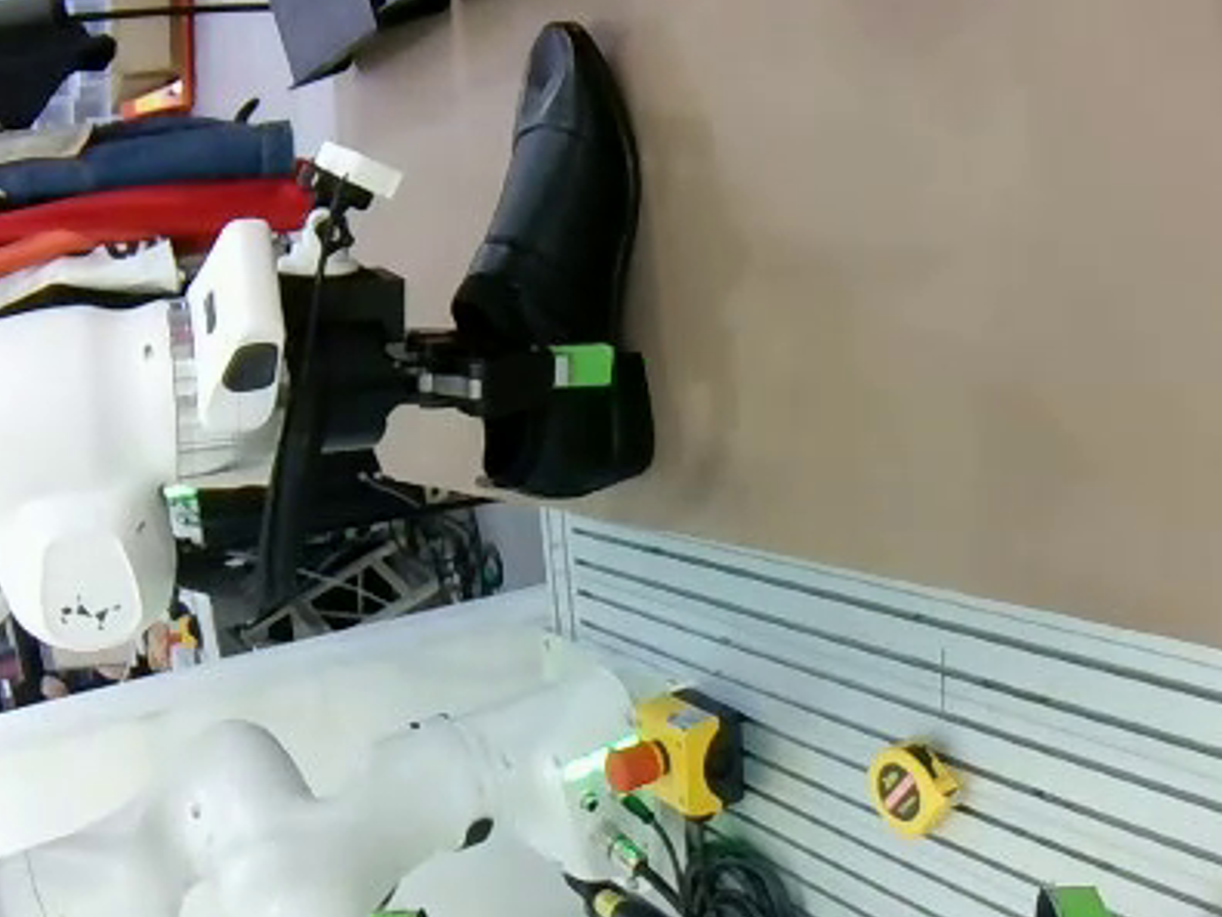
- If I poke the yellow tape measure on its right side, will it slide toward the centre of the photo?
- yes
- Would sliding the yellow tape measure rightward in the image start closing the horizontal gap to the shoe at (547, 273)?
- no
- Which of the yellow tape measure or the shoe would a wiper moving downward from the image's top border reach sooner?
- the shoe
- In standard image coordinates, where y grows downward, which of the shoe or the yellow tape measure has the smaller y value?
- the shoe
